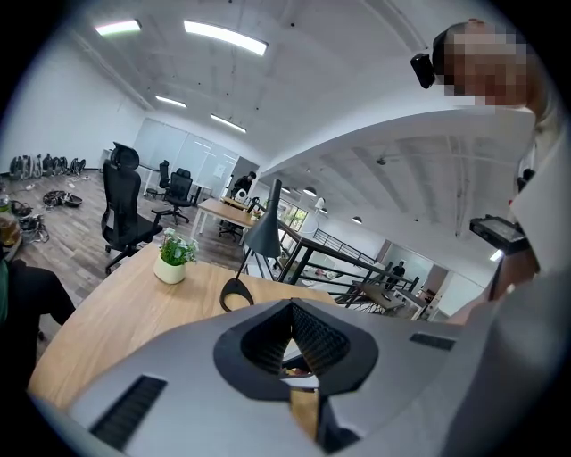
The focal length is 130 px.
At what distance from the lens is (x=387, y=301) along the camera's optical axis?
144.3cm

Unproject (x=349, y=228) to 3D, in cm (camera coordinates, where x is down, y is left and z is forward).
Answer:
(-5.6, -323.7, 663.0)

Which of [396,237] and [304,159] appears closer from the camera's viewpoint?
[304,159]

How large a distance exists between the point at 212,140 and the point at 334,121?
14.654 feet

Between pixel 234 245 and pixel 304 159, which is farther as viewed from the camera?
pixel 234 245

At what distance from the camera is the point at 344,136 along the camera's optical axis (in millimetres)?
1148

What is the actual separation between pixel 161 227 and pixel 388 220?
7.011 metres

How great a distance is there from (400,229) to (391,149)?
3923mm

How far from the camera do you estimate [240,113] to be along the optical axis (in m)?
3.645

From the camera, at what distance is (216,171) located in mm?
4404

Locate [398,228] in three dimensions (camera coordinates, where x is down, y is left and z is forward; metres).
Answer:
(-0.082, -4.614, 4.655)

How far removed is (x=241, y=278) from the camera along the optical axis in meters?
0.666

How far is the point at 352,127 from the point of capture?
1.061 m

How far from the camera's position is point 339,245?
22.668 feet

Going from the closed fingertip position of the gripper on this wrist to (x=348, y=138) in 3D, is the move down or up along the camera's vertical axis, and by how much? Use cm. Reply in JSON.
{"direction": "up", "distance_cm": 99.1}

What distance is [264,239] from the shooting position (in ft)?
1.393

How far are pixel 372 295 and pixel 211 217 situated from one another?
4373mm

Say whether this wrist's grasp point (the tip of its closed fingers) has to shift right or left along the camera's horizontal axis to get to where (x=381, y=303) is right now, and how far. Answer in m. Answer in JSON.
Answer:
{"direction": "right", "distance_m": 1.141}

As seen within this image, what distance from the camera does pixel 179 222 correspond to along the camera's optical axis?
2.445m

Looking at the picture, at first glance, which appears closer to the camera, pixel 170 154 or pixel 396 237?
pixel 170 154

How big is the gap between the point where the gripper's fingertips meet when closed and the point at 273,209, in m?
0.401

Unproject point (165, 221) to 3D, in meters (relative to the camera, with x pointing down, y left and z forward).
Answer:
(-0.163, 2.404, 2.133)

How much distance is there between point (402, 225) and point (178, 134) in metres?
9.285

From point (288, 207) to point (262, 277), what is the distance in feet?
17.008

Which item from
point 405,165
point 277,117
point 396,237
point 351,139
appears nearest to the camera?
point 351,139

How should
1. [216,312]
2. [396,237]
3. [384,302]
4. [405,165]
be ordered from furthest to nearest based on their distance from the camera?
[396,237] > [405,165] > [384,302] > [216,312]

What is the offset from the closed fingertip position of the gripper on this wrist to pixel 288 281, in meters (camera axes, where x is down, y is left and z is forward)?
(0.520, -0.010, 1.328)
